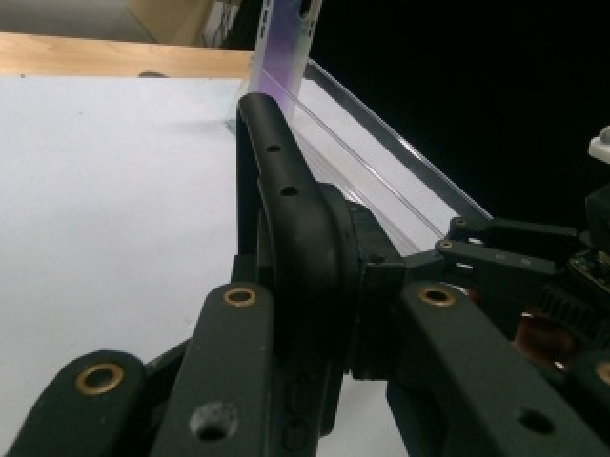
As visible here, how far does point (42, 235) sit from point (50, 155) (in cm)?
7.5

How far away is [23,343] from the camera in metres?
0.190

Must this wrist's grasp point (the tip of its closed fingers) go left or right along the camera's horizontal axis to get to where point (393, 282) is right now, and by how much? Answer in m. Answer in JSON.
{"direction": "right", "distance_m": 0.017}

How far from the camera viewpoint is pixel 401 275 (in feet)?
0.272

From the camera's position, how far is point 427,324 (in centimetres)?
6.9

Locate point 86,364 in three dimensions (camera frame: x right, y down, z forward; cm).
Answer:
(-3.3, 2.0, 5.9)

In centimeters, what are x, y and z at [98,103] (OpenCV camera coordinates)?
(-17.8, -10.7, 34.0)

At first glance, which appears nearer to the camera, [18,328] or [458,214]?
[18,328]

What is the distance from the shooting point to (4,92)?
29.6cm

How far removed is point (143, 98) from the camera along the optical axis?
0.379 m

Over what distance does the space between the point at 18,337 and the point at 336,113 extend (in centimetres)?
35.7

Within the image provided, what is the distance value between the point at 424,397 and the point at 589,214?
14.6 cm

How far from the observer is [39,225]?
23.7cm

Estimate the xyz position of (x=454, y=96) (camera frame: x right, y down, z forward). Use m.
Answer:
(0.223, -0.200, 0.643)

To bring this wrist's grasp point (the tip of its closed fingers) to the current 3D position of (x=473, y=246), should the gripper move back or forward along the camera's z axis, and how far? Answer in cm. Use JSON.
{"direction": "forward", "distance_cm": 8.9}

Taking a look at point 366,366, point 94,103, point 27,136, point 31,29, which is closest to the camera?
point 366,366

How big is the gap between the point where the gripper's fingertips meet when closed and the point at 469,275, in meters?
0.110

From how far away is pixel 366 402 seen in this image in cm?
27.2

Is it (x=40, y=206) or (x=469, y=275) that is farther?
(x=40, y=206)

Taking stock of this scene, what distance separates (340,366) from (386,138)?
1.250 ft

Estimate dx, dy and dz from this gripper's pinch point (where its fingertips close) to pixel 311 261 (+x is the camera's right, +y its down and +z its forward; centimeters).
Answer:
(0.1, 0.4, -3.3)

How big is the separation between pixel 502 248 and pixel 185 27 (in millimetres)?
2144

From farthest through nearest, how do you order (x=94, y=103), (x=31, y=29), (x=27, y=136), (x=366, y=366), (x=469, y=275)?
(x=31, y=29), (x=94, y=103), (x=27, y=136), (x=469, y=275), (x=366, y=366)

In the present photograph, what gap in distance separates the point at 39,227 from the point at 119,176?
76mm

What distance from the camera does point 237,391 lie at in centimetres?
5.2

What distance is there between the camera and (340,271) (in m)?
0.081

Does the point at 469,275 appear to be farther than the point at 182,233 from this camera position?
No
